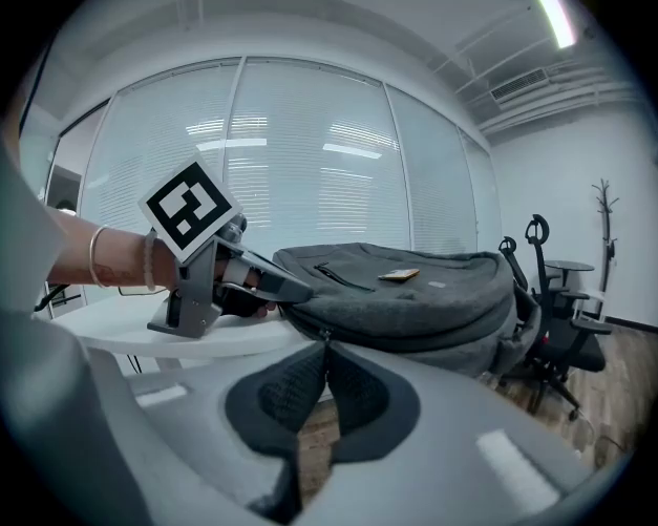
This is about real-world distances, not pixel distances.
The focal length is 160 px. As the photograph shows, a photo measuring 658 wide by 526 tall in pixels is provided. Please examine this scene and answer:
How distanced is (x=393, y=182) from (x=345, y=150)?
36.1cm

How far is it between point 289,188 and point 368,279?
2.150ft

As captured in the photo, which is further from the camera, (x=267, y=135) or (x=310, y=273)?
(x=267, y=135)

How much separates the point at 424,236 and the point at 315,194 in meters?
0.817

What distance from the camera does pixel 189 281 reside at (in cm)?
10.7

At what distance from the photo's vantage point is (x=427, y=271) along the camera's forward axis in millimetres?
254

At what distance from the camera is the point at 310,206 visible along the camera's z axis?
763 millimetres

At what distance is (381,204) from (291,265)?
2.598 ft

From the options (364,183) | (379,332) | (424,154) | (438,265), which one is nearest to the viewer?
(379,332)

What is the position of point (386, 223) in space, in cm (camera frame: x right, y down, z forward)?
(35.2, -24.4, 91.9)

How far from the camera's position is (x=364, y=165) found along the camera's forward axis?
84.7 centimetres

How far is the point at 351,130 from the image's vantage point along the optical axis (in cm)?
80.5

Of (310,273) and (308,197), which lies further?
(308,197)

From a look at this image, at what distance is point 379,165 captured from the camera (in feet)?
2.885

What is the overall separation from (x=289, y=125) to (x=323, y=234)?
2.113 ft

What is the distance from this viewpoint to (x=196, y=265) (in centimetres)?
10.6

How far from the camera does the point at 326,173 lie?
0.778 meters

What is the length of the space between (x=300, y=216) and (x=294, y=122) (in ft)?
1.835

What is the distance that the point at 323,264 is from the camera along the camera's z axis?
0.349 m

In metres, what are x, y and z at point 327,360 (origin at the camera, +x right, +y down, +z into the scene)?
(-0.001, 0.065, 0.095)

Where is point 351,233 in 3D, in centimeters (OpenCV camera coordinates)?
(12.0, -16.0, 84.6)

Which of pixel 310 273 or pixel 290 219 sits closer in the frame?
pixel 310 273

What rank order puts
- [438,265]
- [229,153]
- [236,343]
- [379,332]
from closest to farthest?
[379,332], [236,343], [438,265], [229,153]
